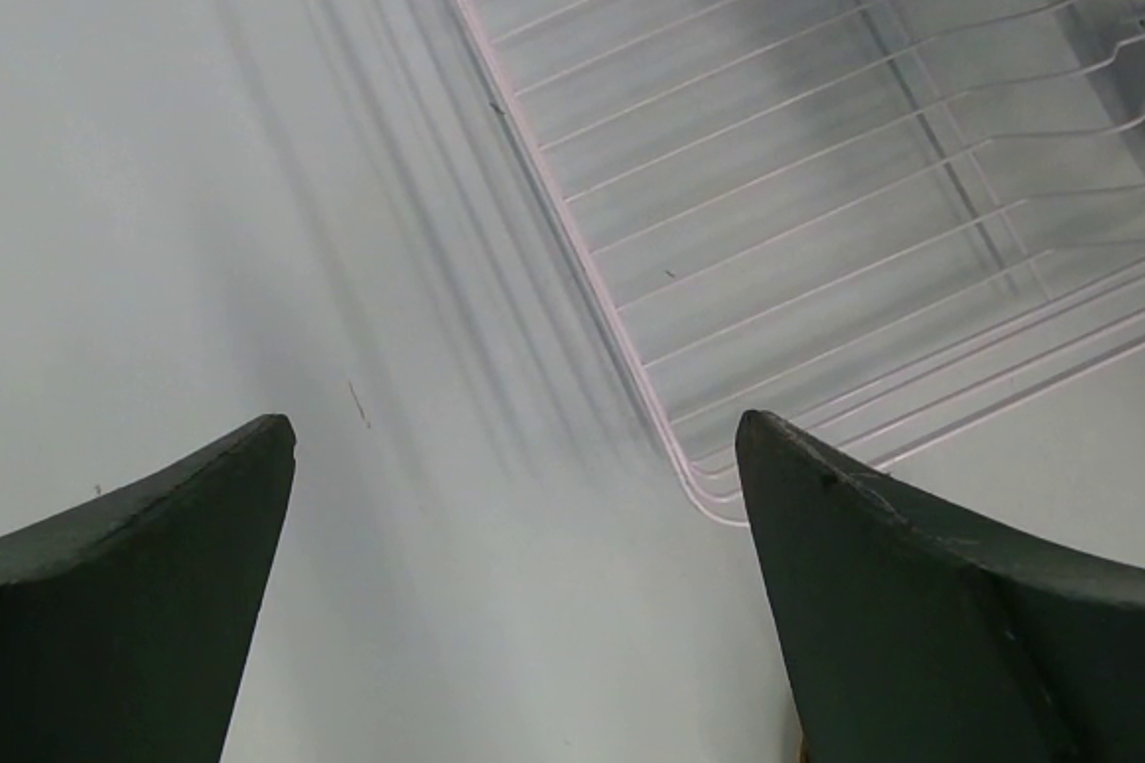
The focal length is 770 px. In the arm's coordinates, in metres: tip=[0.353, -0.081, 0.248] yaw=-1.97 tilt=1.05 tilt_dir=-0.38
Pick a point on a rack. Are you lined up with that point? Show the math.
Rack: at (832, 150)
Where the gripper would land if it went straight down: (536, 453)
Gap right in the image ≈ 0.156 m
Gap up in the image ≈ 0.154 m
Image right, in the arm's axes = (cos(yaw), sin(yaw)) = (cos(-1.97), sin(-1.97)) = (-0.389, -0.921)
Image up, in the arm's axes = (-sin(yaw), cos(yaw)) = (0.921, -0.389)
Move = gap right * image right + gap up * image up = 0.156 * (-0.389, -0.921) + 0.154 * (0.921, -0.389) = (0.081, -0.204) m
New position = tip + move = (0.353, -0.081) + (0.081, -0.204) = (0.434, -0.285) m
Length of the move = sqrt(0.081^2 + (-0.204)^2) = 0.219 m
Lined up (within 0.02 m)? 0.219 >= 0.02, so no
